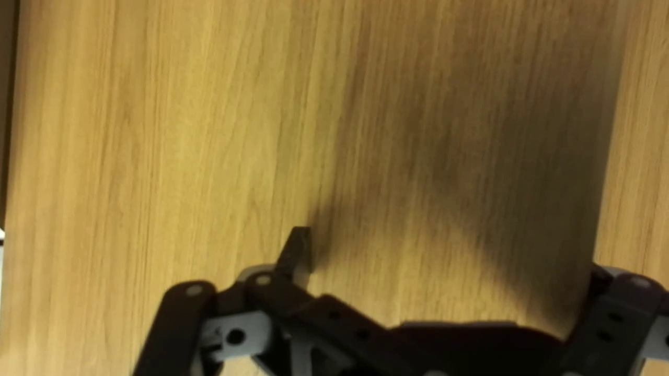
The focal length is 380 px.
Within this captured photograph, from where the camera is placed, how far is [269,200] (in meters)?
0.16

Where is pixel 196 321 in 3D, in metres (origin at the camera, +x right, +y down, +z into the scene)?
(-0.035, 0.033, 0.095)

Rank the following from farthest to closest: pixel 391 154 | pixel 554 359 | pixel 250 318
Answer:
1. pixel 391 154
2. pixel 250 318
3. pixel 554 359

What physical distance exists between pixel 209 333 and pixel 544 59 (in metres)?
0.12

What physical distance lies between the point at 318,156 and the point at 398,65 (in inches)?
1.78

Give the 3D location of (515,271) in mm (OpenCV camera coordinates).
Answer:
(57, 27, 123)

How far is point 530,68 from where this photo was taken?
0.393 ft

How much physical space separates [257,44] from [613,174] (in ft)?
1.41

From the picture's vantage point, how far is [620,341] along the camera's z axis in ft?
0.27

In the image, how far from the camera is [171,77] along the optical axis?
18.2 cm

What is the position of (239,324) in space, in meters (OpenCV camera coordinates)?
(-0.028, 0.040, 0.112)

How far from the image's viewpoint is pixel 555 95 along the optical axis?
4.60 inches

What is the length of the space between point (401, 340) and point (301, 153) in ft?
0.30

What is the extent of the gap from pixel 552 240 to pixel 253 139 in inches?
4.63

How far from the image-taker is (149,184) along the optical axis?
0.19 meters

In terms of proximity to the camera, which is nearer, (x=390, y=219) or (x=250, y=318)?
(x=250, y=318)

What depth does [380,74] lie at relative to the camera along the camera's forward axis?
14.0 cm

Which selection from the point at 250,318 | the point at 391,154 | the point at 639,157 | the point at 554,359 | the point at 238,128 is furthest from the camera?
the point at 639,157

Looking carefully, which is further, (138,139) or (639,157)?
(639,157)

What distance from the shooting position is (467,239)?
12.9cm

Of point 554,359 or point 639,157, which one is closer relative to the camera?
point 554,359

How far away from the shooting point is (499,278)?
0.12 m

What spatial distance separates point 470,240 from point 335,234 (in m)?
0.05
